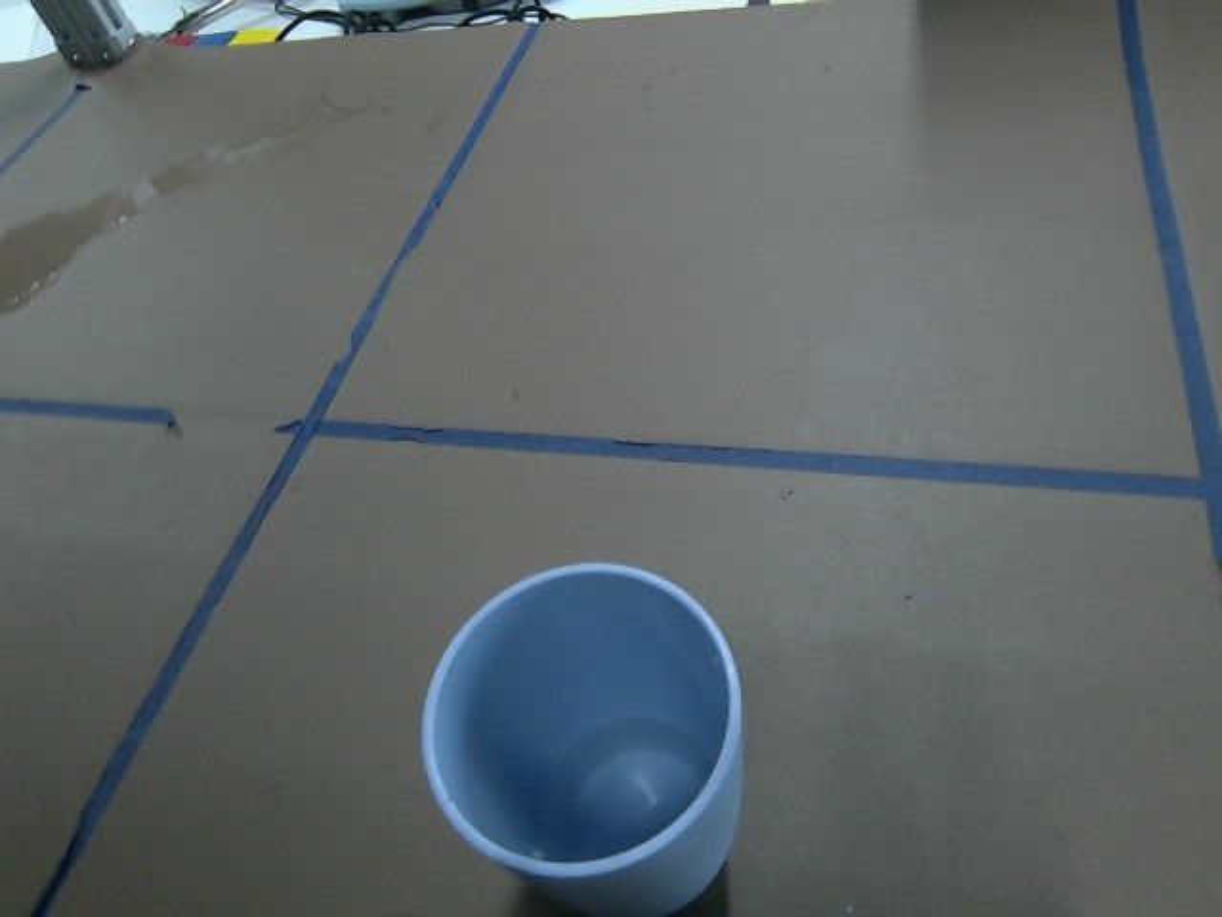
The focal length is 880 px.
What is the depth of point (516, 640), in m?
0.246
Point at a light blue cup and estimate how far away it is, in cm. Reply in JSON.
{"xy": [583, 707], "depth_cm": 28.5}
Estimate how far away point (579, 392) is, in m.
0.422
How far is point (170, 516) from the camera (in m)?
0.420
